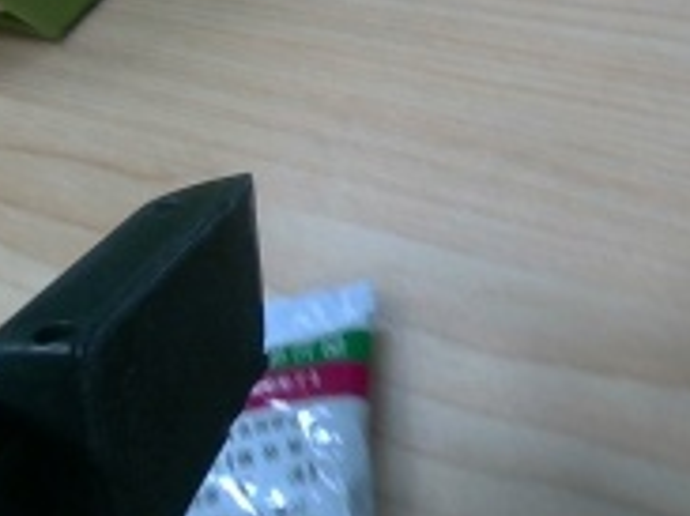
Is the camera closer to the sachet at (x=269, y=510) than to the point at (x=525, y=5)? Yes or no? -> yes
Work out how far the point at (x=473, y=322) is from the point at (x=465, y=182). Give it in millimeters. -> 33 mm
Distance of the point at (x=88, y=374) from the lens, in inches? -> About 2.6 in from the camera.
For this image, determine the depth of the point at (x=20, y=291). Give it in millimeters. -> Its depth is about 179 mm.
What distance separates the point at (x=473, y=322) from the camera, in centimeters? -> I'd estimate 15.4 cm.
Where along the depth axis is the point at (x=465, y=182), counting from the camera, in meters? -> Depth: 0.172 m.
